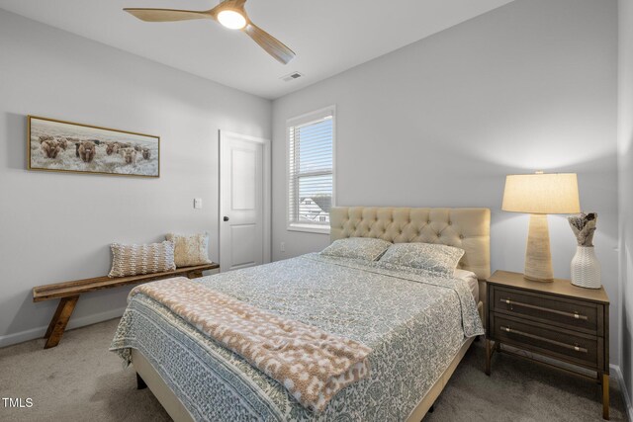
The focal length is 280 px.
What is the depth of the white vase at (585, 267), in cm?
173.1
